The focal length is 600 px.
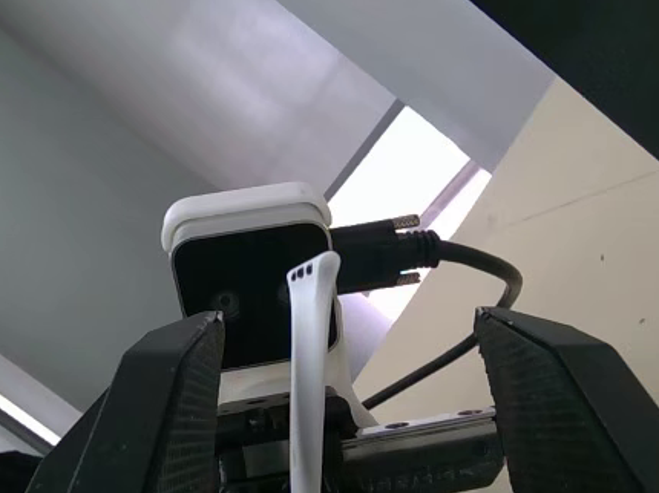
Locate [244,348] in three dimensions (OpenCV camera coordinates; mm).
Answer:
(-23, 28, 162)

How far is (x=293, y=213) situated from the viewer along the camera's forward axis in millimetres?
158

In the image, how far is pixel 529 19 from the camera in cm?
16.0

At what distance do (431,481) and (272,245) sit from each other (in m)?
0.07

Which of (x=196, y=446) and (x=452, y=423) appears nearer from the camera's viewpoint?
(x=196, y=446)

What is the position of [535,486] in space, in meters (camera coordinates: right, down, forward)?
(0.027, 0.032, 0.081)

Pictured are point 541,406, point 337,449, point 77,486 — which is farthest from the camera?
point 337,449

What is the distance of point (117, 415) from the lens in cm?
6.4

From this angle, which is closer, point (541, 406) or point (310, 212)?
point (541, 406)

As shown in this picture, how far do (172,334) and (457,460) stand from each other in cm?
9.7

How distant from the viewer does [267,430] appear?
5.59 inches

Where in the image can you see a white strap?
[307, 362]

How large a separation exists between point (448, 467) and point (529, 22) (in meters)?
0.12

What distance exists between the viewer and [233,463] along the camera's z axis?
0.14m

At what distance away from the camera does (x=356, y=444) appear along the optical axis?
0.15 meters

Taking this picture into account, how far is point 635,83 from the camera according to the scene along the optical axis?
16.6cm

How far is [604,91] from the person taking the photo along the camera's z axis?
0.17m

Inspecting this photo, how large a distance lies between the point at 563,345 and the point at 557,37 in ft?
0.37
